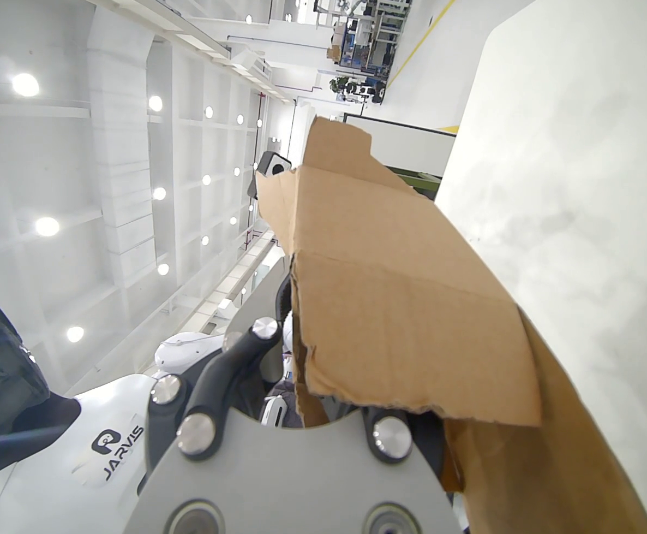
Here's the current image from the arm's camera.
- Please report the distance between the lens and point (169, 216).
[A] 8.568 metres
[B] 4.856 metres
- B
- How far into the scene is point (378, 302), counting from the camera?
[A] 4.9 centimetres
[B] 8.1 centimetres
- B
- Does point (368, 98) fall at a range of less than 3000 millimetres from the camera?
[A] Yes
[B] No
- B
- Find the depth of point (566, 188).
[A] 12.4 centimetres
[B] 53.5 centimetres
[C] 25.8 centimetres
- C
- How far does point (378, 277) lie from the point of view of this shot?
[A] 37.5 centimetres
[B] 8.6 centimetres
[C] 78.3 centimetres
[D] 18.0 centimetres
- B
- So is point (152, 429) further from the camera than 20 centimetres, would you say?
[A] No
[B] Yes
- A
